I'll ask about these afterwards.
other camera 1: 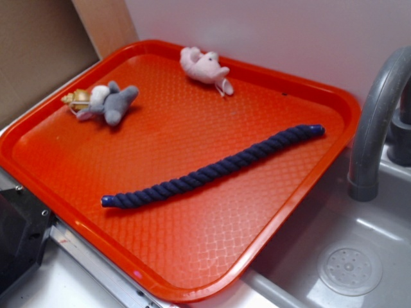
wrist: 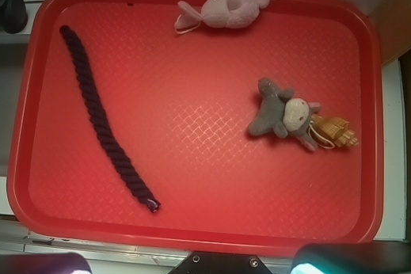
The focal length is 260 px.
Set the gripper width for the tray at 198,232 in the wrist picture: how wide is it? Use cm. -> about 25.7 cm
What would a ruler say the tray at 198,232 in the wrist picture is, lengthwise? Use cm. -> about 41.8 cm
